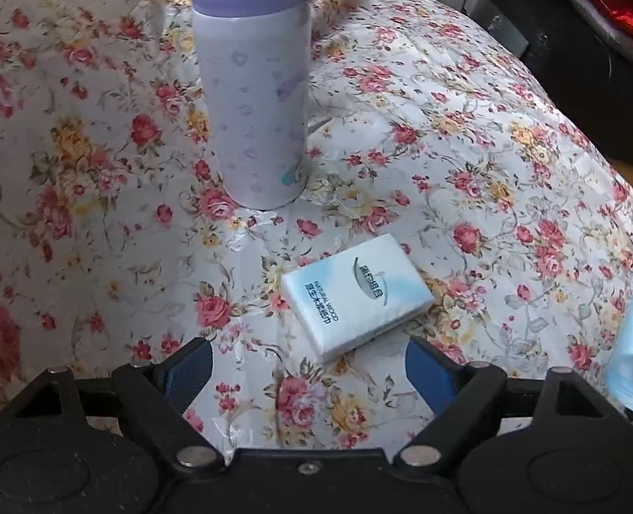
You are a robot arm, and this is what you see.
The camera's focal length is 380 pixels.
How much is the distance from the spot at column 258, row 399 to the spot at column 495, row 123, in cm? Answer in a sentence.
Answer:
The real-world distance between the spot at column 258, row 399 and the spot at column 495, row 123 is approximately 31.9cm.
What is the depth value of the spot at column 338, row 484, in cm? Answer in a sentence.
Answer:
The spot at column 338, row 484 is at a depth of 5.4cm.
Is the camera more than 5.7cm away from the spot at column 408, row 357? Answer yes or no.
Answer:
Yes.
How far is the spot at column 547, row 400 from where the picture was taken, in cm? Answer in a sentence.
Answer:
The depth at the spot at column 547, row 400 is 7.0cm.
Compare the spot at column 258, row 399 with the spot at column 512, row 296: which one is closer to the camera? Answer in a sentence.
Answer:
Between the spot at column 258, row 399 and the spot at column 512, row 296, the lens is nearest to the spot at column 258, row 399.
Tell me how far into the scene the spot at column 495, row 123 sits, measured from the camera. In cm, please. Answer in a sentence.
Answer:
Relative to the camera, the spot at column 495, row 123 sits at a depth of 32.4cm.
Now find how far the spot at column 512, row 296 is from the spot at column 299, row 308. In cm, please. Answer in a sentence.
Answer:
The distance from the spot at column 299, row 308 to the spot at column 512, row 296 is 14.8cm.
What's the range from the camera to the spot at column 299, row 308, in cm? Answer in a sentence.
Answer:
The photo places the spot at column 299, row 308 at a depth of 19.4cm.
